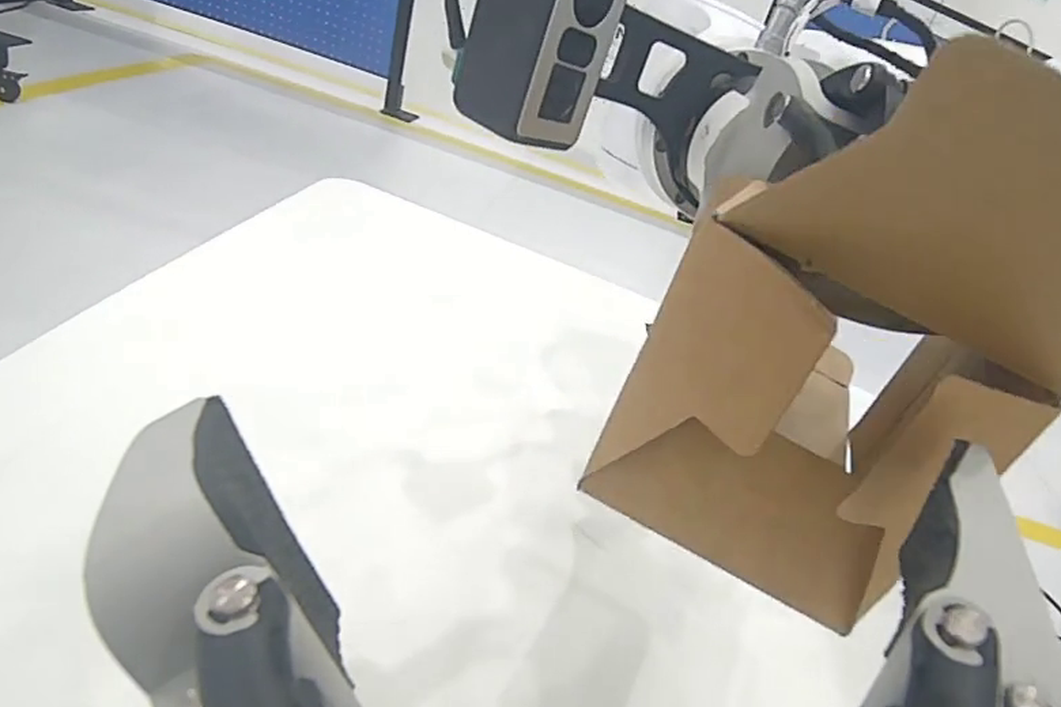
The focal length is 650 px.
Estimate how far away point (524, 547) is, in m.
0.324
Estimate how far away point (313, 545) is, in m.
0.279
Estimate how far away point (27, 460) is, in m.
0.258
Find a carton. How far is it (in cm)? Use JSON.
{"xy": [1000, 199], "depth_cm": 9.2}
